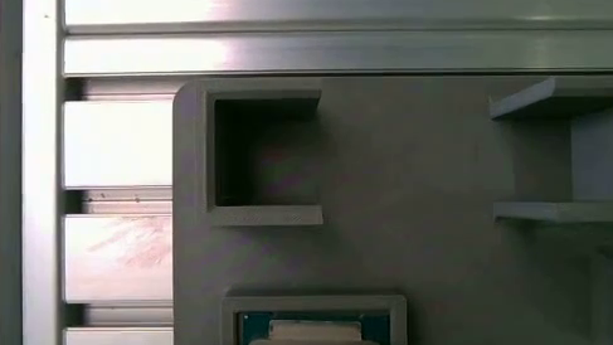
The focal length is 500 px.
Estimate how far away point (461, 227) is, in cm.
16.7
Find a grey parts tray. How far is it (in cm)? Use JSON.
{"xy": [405, 161], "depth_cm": 16.8}
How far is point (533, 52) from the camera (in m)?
0.18
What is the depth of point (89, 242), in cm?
17.5
